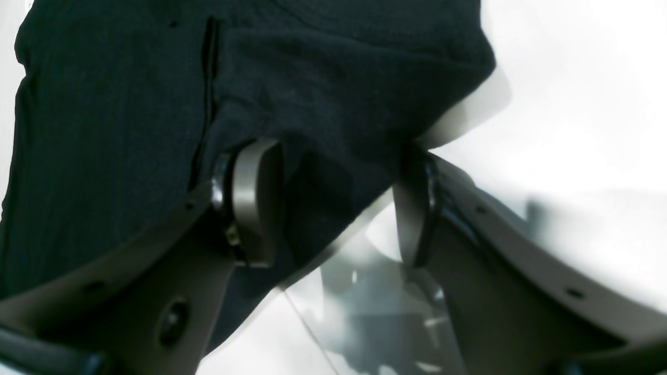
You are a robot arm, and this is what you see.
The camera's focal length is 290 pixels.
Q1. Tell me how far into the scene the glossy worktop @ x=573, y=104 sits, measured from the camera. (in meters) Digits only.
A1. 0.121

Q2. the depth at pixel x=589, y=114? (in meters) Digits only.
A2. 0.119

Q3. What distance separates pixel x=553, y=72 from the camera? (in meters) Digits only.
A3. 0.124

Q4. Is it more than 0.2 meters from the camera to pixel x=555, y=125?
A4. no

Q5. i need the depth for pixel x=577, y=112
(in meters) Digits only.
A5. 0.120

